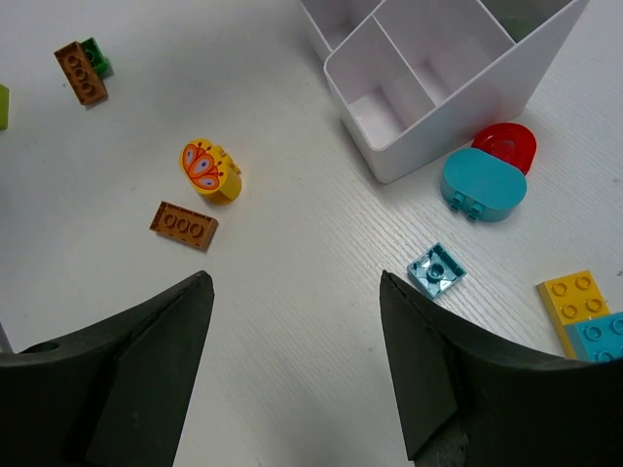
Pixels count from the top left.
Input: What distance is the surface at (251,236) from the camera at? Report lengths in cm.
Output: It's 36.1cm away.
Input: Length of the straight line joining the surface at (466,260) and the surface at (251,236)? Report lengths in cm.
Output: 19.1cm
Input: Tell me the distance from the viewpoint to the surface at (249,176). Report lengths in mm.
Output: The surface at (249,176) sits about 378mm away.
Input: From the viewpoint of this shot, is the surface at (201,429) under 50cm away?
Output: yes
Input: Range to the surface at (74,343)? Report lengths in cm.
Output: Its depth is about 7.8cm.
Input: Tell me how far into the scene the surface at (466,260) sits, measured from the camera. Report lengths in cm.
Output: It's 30.8cm away.
